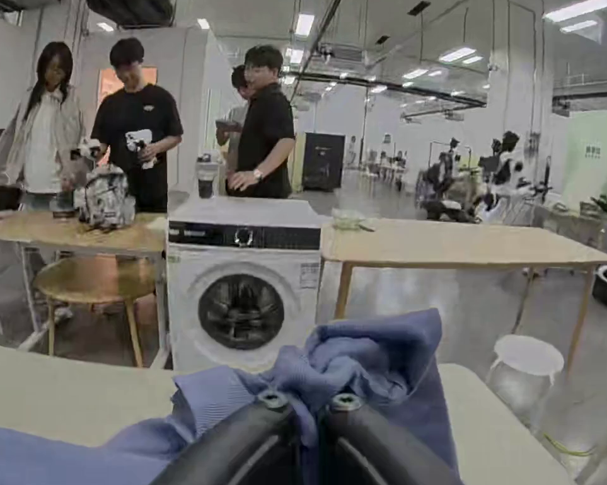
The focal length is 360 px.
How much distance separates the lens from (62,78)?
5.296 feet

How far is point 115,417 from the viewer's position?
65.6 centimetres

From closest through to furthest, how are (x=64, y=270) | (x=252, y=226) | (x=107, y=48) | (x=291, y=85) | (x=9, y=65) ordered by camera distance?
(x=252, y=226), (x=64, y=270), (x=9, y=65), (x=107, y=48), (x=291, y=85)

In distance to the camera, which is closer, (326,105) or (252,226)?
(252,226)

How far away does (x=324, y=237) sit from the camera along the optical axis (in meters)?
1.584

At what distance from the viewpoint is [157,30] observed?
17.069ft

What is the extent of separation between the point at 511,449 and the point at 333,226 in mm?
1320

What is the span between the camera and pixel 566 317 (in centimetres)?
252.7

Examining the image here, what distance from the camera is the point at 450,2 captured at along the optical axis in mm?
7097

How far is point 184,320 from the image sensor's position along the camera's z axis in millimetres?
1378

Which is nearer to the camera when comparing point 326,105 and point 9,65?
point 9,65

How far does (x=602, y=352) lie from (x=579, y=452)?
3.918ft

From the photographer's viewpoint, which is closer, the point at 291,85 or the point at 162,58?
the point at 162,58

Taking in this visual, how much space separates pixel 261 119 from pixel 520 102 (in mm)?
5679

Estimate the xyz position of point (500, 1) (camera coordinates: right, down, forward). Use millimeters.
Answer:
(3689, -4449, 4993)

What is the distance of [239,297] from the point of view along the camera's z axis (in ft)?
4.574

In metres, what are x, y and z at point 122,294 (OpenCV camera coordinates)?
(-0.835, 0.247, 1.516)

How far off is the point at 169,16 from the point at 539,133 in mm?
6886

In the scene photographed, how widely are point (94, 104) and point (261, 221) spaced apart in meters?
5.866

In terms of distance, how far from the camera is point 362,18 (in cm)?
787.6

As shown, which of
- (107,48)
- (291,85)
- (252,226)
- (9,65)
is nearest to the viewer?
(252,226)

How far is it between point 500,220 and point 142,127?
3.929m

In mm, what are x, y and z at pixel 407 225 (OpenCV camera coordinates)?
(587, -91, 1967)
